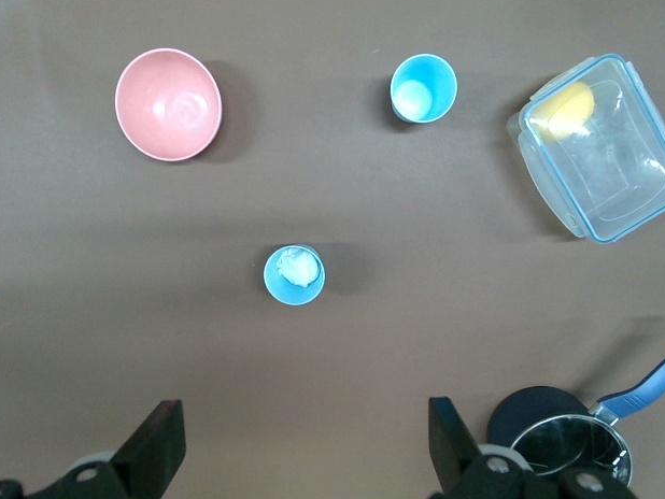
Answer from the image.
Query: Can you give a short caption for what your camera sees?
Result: Kitchenware spread on a plain grey-brown surface
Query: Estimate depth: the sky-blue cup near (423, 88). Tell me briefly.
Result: Approximately 549 mm.
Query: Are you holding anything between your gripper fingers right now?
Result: No, nothing is between them
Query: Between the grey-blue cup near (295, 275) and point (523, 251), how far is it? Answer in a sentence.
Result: It comes to 327 mm.
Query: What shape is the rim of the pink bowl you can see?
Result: Round
